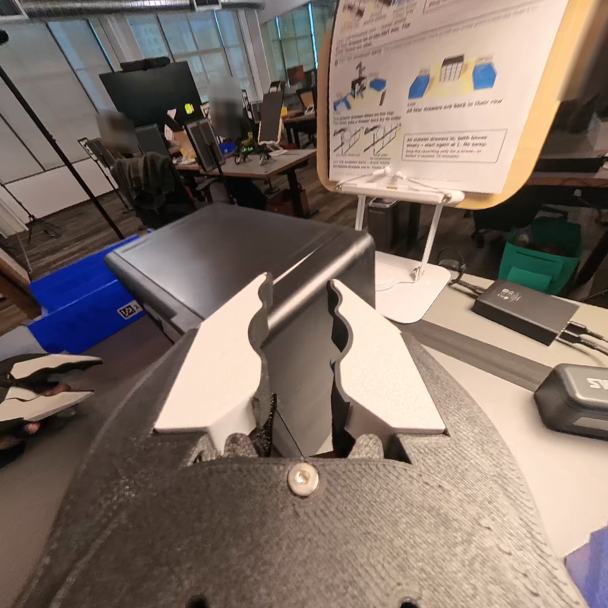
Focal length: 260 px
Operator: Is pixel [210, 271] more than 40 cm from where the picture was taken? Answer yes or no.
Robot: No
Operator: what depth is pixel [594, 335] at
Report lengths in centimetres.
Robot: Around 32.1 cm.
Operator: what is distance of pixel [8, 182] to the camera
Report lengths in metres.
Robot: The camera is 4.822 m from pixel [8, 182].
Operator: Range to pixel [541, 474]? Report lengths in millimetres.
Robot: That's 244 mm.
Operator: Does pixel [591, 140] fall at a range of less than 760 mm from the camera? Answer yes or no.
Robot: No
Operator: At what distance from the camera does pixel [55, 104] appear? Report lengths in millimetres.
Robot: About 4964 mm from the camera.
